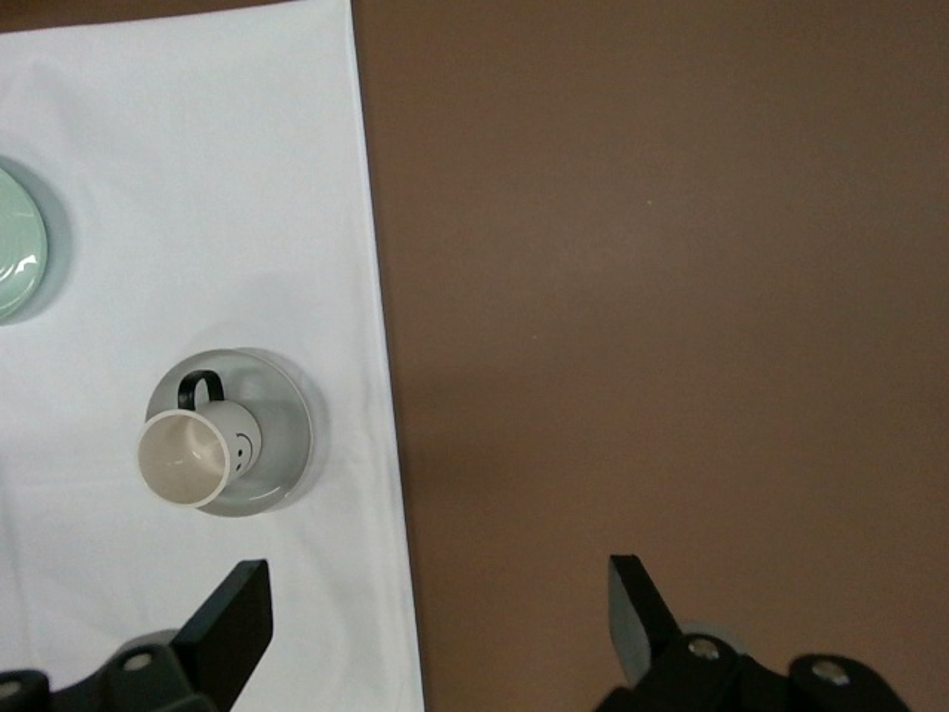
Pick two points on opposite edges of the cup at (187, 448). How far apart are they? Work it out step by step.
Physical size: about 11.3 cm
Edge pixels: (146, 484), (238, 405)
Apparent size = sqrt((238 - 146)^2 + (484 - 405)^2) = 121 px
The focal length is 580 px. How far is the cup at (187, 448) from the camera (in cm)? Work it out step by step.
Distance from the camera = focal length * physical size / apparent size = 580 * 11.3 / 121 = 54.2 cm
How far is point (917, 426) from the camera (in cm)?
57.5
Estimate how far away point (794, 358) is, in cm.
57.6
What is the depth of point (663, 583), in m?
0.606
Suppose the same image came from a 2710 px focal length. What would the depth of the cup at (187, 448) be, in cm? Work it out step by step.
Distance from the camera = focal length * physical size / apparent size = 2710 * 11.3 / 121 = 253.1 cm
